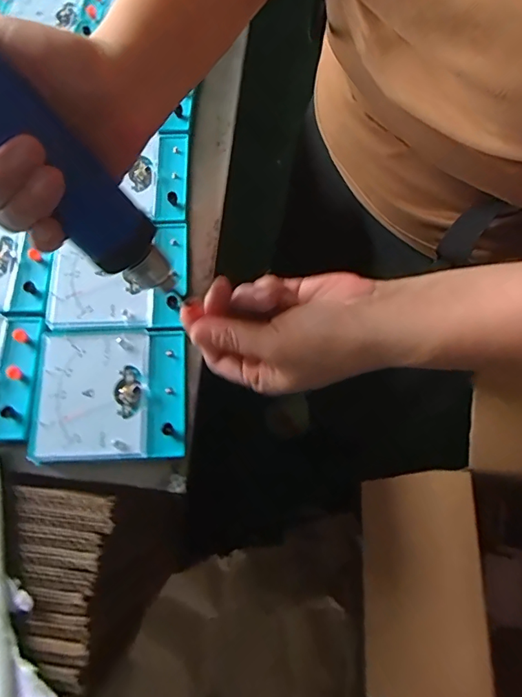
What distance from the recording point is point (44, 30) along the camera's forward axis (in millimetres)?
196

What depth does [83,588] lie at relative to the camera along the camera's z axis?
351mm

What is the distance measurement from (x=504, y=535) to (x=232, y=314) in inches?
39.20

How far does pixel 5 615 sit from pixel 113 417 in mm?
144

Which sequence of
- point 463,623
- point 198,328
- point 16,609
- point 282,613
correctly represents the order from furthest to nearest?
point 282,613 > point 463,623 > point 16,609 > point 198,328

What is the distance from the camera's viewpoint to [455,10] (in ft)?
0.615

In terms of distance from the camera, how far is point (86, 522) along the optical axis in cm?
36.1

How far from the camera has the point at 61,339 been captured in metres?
0.369

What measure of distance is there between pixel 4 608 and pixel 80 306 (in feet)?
0.714

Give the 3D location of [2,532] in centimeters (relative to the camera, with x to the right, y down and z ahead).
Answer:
(-19.0, 13.2, 35.0)

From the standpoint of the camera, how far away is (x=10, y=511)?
358 mm

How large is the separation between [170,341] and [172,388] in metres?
0.038

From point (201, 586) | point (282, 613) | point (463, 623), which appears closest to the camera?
point (463, 623)

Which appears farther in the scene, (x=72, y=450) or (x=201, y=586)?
(x=201, y=586)

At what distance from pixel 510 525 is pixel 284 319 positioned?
996 millimetres

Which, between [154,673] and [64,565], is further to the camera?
[154,673]

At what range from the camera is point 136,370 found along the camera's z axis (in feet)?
1.218

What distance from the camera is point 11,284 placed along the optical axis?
38.4cm

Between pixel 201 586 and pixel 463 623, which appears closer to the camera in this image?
pixel 463 623

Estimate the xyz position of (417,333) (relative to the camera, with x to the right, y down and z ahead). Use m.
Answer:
(0.085, -0.010, 0.266)

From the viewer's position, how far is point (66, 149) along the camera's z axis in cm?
22.0

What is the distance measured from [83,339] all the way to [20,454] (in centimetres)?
11.2

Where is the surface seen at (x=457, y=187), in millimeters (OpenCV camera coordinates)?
(135, -113, 323)
